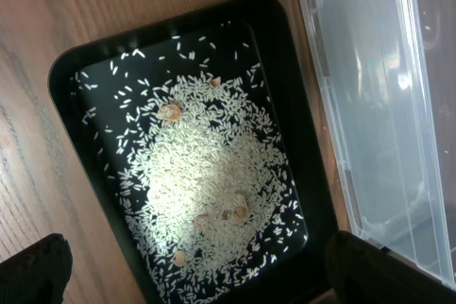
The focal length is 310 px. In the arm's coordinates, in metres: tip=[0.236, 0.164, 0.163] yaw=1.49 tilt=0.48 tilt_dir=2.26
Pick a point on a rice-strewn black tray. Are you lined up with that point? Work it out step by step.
Rice-strewn black tray: at (246, 21)
Going straight down, the gripper lands at: (122, 153)
Gap right in the image ~ 0.111 m
Gap up in the image ~ 0.116 m
Image right, in the arm's axes = (cos(yaw), sin(yaw)) = (cos(1.49), sin(1.49)) = (0.081, 0.997)
Image up, in the arm's axes = (-sin(yaw), cos(yaw)) = (-0.997, 0.081)
Move = gap right * image right + gap up * image up = 0.111 * (0.081, 0.997) + 0.116 * (-0.997, 0.081) = (-0.107, 0.120) m
Target = tip + move = (0.236, 0.164) + (-0.107, 0.120) = (0.129, 0.284) m
Length of the move = sqrt((-0.107)**2 + 0.120**2) = 0.161 m
Lined up (within 0.02 m)? 0.161 >= 0.02, so no
